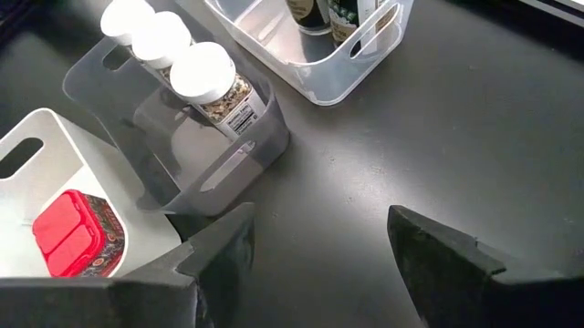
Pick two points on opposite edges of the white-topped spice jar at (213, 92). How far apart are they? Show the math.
Physical size ~ 3.9 cm
Opposite edges: (198, 108), (236, 70)
Size in the image = sqrt((236 - 198)**2 + (108 - 70)**2) = 54 px
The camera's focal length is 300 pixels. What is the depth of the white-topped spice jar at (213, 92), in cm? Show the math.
Distance = focal length * physical size / size in the image = 300 * 3.9 / 54 = 21.7 cm
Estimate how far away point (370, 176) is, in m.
0.271
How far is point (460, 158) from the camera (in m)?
0.255
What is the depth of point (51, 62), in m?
0.452
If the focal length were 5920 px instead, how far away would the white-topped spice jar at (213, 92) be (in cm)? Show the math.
Distance = focal length * physical size / size in the image = 5920 * 3.9 / 54 = 427.6 cm
